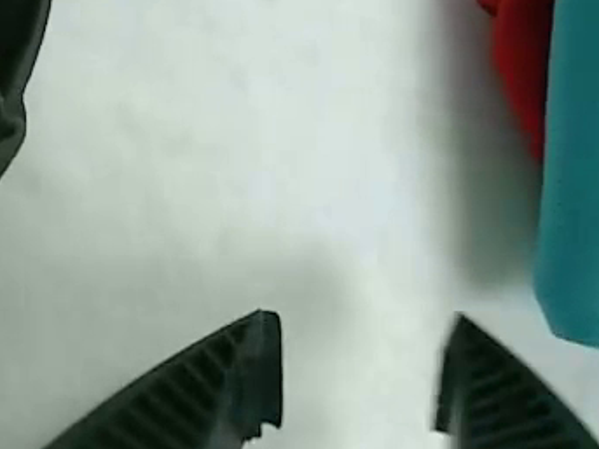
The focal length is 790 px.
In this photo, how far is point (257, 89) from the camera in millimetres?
151

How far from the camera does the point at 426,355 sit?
0.146 m

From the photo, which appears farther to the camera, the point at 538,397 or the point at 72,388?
the point at 72,388

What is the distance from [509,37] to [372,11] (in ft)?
0.092

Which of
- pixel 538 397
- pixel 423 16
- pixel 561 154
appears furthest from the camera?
pixel 423 16

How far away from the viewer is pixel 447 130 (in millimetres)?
154

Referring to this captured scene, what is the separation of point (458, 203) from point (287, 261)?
0.035 meters

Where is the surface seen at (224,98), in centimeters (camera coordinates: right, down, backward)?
(-1.4, -2.4, -15.0)

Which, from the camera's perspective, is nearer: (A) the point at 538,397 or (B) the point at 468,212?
(A) the point at 538,397

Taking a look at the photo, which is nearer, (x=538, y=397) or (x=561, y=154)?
(x=538, y=397)

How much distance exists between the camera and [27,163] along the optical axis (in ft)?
0.473

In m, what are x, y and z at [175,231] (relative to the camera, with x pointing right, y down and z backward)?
(-0.023, 0.001, -0.145)

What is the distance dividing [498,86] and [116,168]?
76 millimetres

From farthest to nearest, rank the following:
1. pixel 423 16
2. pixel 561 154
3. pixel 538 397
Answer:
pixel 423 16 > pixel 561 154 > pixel 538 397

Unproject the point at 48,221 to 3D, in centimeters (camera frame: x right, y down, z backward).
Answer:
(-4.5, -0.1, -14.3)

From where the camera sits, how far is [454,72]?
0.156 meters

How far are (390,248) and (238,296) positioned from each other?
0.030 meters

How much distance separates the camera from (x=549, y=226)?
132mm

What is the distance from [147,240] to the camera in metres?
0.144

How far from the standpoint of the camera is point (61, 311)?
0.141m

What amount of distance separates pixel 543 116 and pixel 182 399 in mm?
83

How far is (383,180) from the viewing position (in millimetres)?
151
